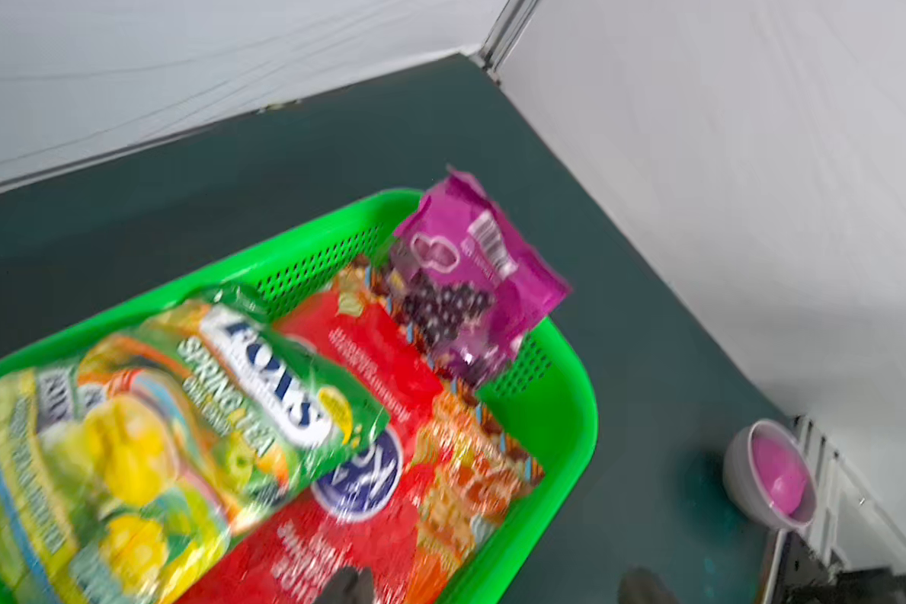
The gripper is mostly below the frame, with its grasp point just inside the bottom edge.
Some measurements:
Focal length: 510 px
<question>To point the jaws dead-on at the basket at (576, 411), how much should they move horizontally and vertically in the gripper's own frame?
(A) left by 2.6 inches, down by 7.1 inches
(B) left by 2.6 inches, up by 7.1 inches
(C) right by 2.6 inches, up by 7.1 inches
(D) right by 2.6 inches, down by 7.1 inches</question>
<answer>(D) right by 2.6 inches, down by 7.1 inches</answer>
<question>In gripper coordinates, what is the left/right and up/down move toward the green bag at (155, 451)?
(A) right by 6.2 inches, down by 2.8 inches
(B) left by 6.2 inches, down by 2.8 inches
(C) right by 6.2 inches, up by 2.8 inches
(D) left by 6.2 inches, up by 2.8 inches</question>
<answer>(B) left by 6.2 inches, down by 2.8 inches</answer>
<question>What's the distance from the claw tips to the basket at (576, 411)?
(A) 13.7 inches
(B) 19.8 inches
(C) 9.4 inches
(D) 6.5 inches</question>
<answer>(A) 13.7 inches</answer>
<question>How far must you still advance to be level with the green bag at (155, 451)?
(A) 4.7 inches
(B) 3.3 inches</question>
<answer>(A) 4.7 inches</answer>
